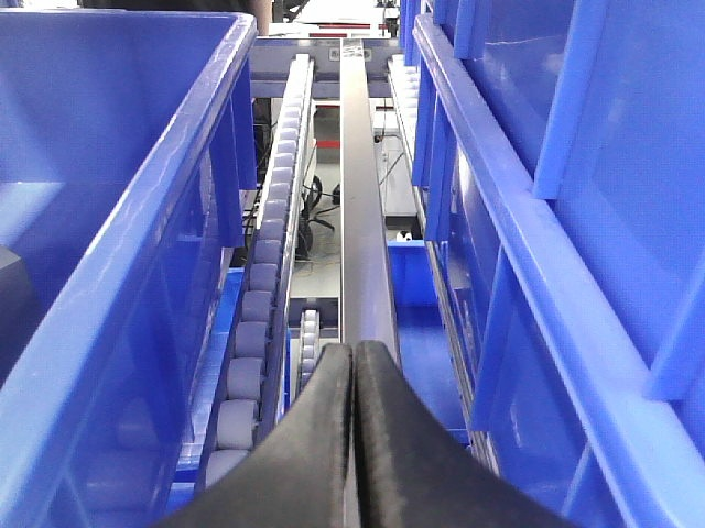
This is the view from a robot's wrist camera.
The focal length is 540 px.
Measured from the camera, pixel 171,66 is 49 cm away.
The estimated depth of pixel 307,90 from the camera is 85 cm.
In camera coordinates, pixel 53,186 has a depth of 55 cm.
